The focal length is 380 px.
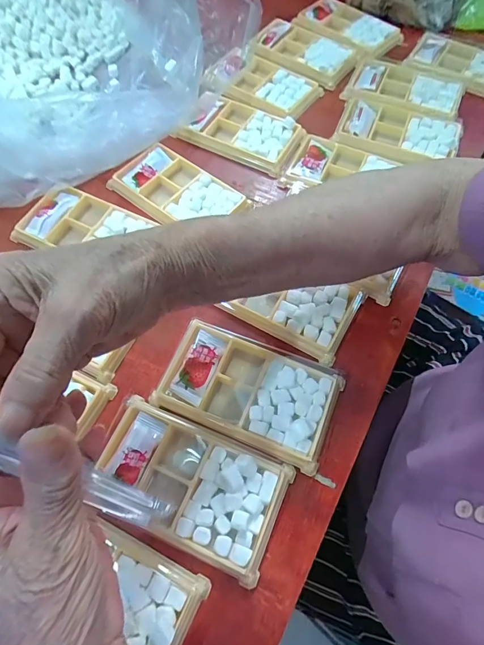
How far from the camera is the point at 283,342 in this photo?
327 millimetres

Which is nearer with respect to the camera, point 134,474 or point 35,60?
point 134,474

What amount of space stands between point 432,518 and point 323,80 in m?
0.48

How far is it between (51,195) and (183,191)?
0.428 feet

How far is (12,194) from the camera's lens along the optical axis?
1.189 feet

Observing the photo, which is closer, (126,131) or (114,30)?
(126,131)

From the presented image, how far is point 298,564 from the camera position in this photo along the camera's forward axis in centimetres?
25.6

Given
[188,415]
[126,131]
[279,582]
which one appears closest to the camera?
[279,582]

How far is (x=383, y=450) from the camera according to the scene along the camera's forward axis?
42.7 cm

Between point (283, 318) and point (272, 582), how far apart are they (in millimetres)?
193

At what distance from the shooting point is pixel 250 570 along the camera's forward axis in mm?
246

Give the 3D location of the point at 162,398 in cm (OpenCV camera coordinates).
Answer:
(-6.3, 5.9, 29.7)

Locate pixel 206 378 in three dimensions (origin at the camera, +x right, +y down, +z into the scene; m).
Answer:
(-0.029, 0.046, 0.306)

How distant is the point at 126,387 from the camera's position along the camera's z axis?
0.31 metres

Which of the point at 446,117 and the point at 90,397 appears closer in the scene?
the point at 90,397

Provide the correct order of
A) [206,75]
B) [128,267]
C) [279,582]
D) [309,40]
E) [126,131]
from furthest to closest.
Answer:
1. [309,40]
2. [206,75]
3. [126,131]
4. [279,582]
5. [128,267]

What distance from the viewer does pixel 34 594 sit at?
13.7cm

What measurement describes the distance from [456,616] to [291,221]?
26.1 cm

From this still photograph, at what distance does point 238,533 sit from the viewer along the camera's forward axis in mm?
255

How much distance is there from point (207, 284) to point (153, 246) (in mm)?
42

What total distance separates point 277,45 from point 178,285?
452 mm

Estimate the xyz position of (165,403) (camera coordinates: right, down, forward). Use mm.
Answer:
(-60, 64, 299)

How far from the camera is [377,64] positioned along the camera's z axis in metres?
0.48
